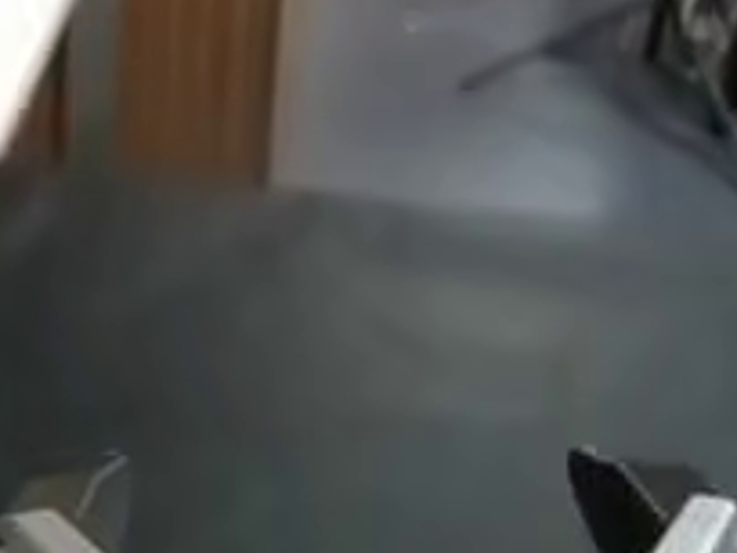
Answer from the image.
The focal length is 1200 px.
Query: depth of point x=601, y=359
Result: around 0.423 metres
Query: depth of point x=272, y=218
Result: around 0.463 metres
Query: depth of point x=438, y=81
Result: around 2.448 metres
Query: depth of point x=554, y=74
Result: around 2.517 metres
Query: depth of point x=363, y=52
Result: around 2.530 metres
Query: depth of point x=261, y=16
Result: around 0.924 metres
